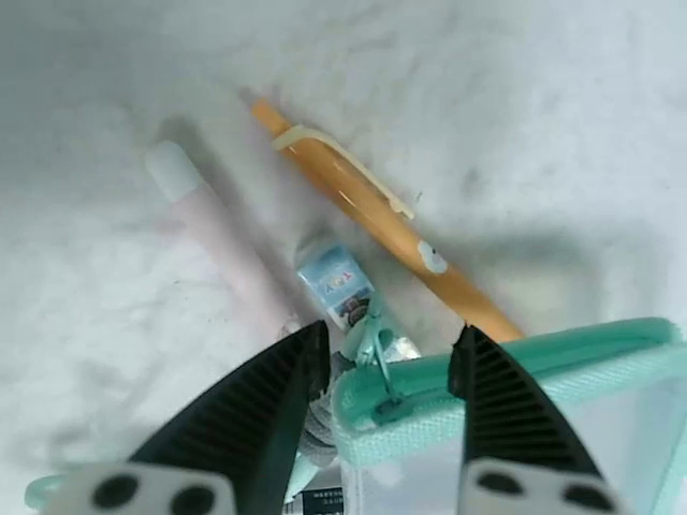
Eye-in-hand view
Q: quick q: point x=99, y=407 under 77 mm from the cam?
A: no
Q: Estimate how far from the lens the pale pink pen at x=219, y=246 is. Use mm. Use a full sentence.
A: The distance from the camera to the pale pink pen at x=219, y=246 is 147 mm.
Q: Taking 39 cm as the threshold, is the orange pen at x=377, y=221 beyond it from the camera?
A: no
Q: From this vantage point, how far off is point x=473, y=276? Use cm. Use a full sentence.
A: The distance between the lens and point x=473, y=276 is 18.2 cm.
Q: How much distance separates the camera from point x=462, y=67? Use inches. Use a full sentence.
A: Point x=462, y=67 lies at roughly 6.3 in from the camera.
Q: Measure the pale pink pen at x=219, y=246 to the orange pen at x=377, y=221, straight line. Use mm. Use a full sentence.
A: As the crow flies, the pale pink pen at x=219, y=246 to the orange pen at x=377, y=221 is 50 mm.
